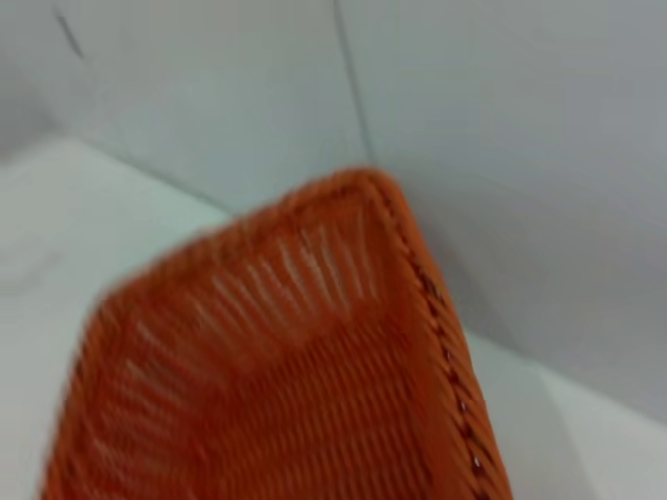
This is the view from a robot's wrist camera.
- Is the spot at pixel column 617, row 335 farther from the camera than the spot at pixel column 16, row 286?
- No.
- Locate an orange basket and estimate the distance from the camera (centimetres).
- column 312, row 396, 38 centimeters
